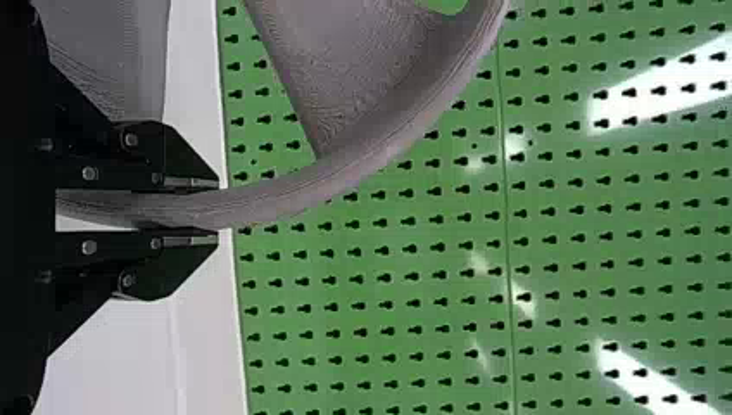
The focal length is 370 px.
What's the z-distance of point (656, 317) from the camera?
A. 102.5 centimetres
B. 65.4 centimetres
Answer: B
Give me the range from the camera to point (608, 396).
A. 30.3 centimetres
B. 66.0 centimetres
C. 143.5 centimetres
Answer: B
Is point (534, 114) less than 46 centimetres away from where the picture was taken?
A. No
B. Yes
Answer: A
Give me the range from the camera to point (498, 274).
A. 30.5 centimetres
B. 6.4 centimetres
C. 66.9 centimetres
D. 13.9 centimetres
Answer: C
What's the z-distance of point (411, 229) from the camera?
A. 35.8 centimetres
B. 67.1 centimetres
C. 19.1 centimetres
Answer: B
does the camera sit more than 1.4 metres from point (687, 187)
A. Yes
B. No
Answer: B
